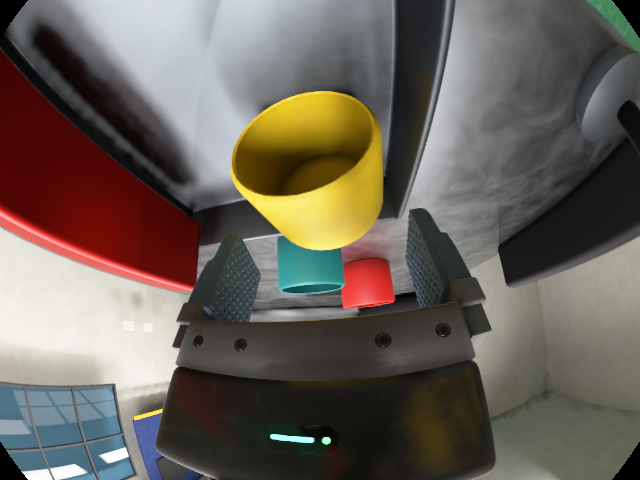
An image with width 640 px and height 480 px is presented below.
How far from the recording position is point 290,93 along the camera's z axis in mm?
105

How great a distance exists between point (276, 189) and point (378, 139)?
0.084m

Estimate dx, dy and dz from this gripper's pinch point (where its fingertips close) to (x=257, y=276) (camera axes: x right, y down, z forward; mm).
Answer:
(-44, 20, 10)

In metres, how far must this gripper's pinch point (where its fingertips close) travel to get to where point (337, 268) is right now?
0.143

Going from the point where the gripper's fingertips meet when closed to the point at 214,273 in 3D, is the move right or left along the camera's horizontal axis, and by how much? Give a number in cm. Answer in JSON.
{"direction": "left", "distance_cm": 5.5}

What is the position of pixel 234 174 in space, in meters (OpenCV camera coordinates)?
(-0.038, -0.029, 0.093)

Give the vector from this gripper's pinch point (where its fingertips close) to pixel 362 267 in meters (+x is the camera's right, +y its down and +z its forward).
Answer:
(0.078, 0.049, 0.301)

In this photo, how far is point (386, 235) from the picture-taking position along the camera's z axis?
1.094ft

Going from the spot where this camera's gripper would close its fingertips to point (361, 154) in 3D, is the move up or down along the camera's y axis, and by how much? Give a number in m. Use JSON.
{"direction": "up", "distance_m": 0.057}

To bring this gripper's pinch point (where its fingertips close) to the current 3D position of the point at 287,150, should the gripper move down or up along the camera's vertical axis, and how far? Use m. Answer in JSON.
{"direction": "up", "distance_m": 0.061}

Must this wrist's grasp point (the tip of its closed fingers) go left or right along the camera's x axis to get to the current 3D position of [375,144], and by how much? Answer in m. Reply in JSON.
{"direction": "right", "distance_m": 0.018}

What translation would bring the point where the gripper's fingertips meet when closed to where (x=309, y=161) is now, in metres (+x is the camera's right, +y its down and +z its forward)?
(-0.011, -0.059, 0.024)

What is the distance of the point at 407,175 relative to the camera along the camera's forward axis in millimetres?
122

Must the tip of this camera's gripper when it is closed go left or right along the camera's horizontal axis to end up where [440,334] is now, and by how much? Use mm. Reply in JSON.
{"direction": "right", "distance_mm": 30}

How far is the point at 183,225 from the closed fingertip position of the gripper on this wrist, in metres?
0.111

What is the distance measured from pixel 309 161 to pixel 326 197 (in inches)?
3.38

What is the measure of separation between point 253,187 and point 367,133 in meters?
0.066

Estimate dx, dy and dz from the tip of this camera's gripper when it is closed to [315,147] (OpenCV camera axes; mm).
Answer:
(-6, -66, 13)

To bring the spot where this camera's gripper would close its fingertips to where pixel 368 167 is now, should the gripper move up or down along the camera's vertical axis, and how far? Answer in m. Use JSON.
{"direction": "up", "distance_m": 0.031}

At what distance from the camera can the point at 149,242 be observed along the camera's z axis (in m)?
0.116
